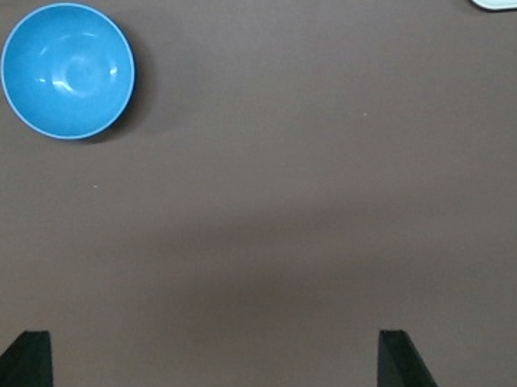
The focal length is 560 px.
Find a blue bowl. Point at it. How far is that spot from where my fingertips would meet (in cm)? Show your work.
Where the fingertips would meet: at (216, 342), depth ~ 16.4 cm
Blue bowl: at (67, 70), depth ~ 58.5 cm
Forward = object depth - fingertip depth = 58.5 - 16.4 = 42.1 cm
Right of the fingertips ~ -18.4 cm
Down from the fingertips ~ -12.9 cm
Straight-line distance = sqrt(forward**2 + right**2 + down**2) = sqrt(42.1**2 + (-18.4)**2 + (-12.9)**2) = 47.7 cm
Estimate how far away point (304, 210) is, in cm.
59.9
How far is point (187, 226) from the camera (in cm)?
60.5
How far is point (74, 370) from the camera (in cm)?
62.4
